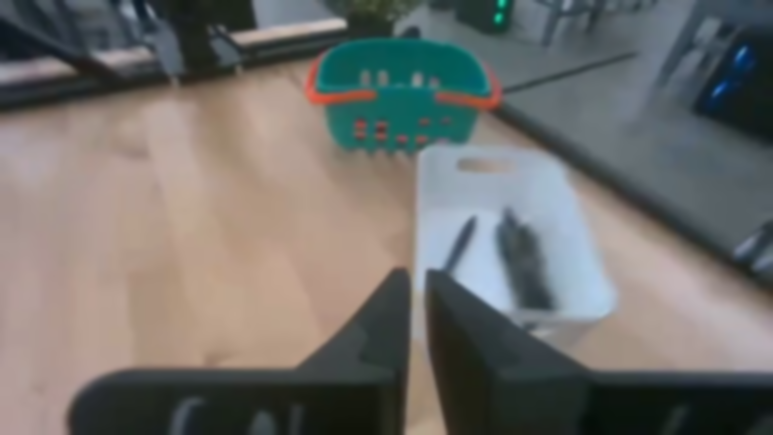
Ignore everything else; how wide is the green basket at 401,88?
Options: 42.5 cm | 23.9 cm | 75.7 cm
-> 23.9 cm
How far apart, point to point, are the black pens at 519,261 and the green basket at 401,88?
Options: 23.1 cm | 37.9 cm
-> 23.1 cm
